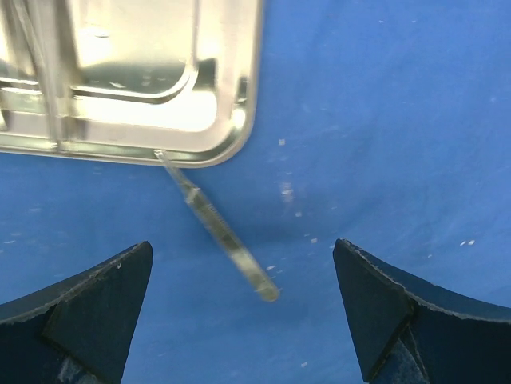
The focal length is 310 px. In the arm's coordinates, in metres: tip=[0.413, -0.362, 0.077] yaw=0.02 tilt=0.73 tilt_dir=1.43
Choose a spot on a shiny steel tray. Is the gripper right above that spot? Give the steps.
Shiny steel tray: at (114, 80)
Where the gripper would land: (235, 222)
Offset right in the picture ≈ -0.070 m
Offset up in the picture ≈ 0.085 m
Picture right, in the arm's axes = (cos(yaw), sin(yaw)) = (cos(0.02), sin(0.02)) = (1.000, 0.020)
Picture up, in the arm's axes = (-sin(yaw), cos(yaw)) = (-0.020, 1.000)
Move = offset right * picture right + offset up * picture up = -0.070 * (1.000, 0.020) + 0.085 * (-0.020, 1.000) = (-0.072, 0.084) m
Goal = tip + move = (0.413, -0.362) + (-0.072, 0.084) = (0.341, -0.278) m
Distance to move = sqrt((-0.072)^2 + 0.084^2) = 0.111 m
Lined up (within 0.02 m)? 0.111 >= 0.02, so no
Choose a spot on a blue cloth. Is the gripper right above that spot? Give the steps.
Blue cloth: at (386, 94)
Where the gripper would land: (235, 222)
Offset right in the picture ≈ 0.099 m
Offset up in the picture ≈ 0.083 m
Picture right, in the arm's axes = (cos(yaw), sin(yaw)) = (cos(0.02), sin(0.02)) = (1.000, 0.020)
Picture up, in the arm's axes = (-sin(yaw), cos(yaw)) = (-0.020, 1.000)
Move = offset right * picture right + offset up * picture up = 0.099 * (1.000, 0.020) + 0.083 * (-0.020, 1.000) = (0.097, 0.085) m
Goal = tip + move = (0.413, -0.362) + (0.097, 0.085) = (0.510, -0.277) m
Distance to move = sqrt(0.097^2 + 0.085^2) = 0.129 m
Lined up (within 0.02 m)? 0.129 >= 0.02, so no
